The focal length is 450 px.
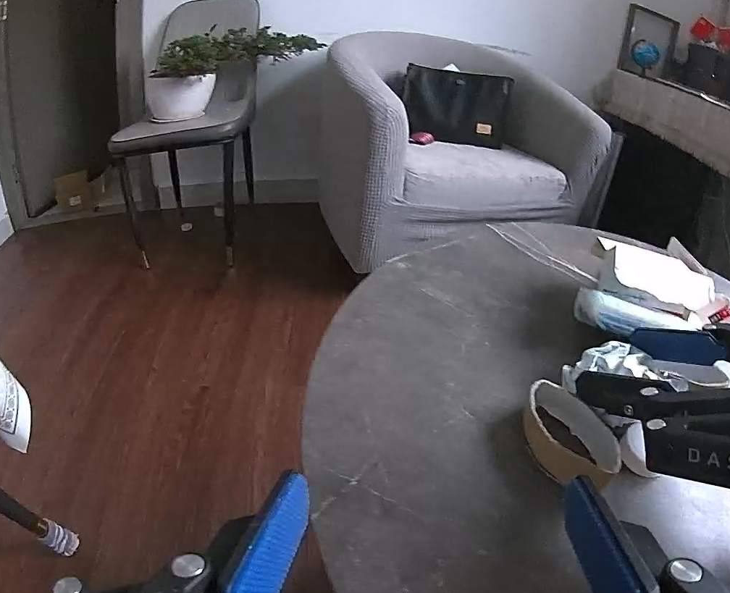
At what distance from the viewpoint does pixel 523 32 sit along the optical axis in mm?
1319

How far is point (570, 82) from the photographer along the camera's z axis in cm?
141.2

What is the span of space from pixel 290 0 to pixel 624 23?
47.06 inches

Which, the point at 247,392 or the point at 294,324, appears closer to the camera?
the point at 247,392

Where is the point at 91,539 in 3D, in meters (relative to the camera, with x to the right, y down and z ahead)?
(-0.507, 0.393, 0.593)

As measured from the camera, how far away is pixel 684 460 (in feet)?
0.364

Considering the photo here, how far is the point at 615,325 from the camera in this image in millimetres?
229

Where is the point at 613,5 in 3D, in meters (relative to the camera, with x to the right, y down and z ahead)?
(0.842, -1.141, 1.209)

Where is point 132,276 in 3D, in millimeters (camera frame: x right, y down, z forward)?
(-734, -84, 1270)

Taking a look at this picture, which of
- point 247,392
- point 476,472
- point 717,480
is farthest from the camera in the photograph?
point 247,392

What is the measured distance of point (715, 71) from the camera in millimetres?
1132

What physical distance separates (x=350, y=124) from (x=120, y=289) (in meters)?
0.828

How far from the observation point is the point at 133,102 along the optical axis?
142.1 centimetres

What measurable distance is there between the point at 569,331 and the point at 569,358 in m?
0.029

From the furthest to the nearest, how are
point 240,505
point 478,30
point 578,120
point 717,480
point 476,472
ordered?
point 478,30 > point 578,120 > point 240,505 > point 476,472 > point 717,480

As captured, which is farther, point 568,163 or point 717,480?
point 568,163

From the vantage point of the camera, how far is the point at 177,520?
0.646m

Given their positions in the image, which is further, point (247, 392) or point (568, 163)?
point (568, 163)

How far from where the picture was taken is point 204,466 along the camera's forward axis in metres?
0.740

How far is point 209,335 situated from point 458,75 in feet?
3.201

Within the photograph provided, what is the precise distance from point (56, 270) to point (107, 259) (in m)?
0.229

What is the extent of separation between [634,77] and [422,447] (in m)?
1.605

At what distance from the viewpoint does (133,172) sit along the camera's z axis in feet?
5.295
